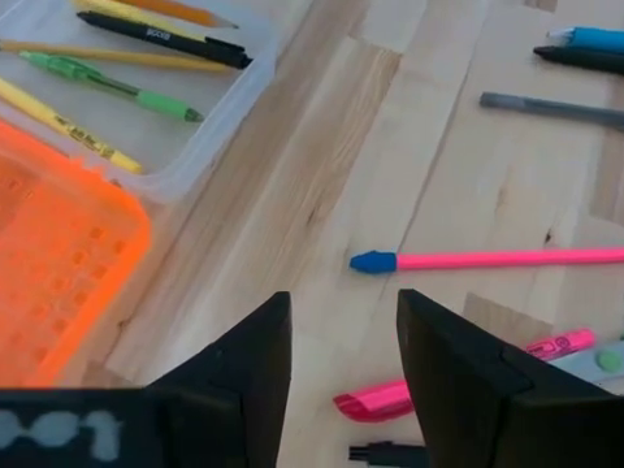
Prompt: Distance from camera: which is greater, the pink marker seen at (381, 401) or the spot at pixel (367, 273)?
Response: The spot at pixel (367, 273).

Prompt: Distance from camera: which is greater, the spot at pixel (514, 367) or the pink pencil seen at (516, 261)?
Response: The pink pencil seen at (516, 261).

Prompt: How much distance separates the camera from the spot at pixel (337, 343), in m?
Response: Around 0.221 meters.

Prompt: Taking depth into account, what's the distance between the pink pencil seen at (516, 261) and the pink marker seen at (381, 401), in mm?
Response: Around 108 millimeters.

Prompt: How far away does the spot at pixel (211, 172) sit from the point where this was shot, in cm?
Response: Around 26.0 centimeters.

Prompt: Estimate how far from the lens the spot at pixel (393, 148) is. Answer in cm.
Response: Around 26.5 centimeters.

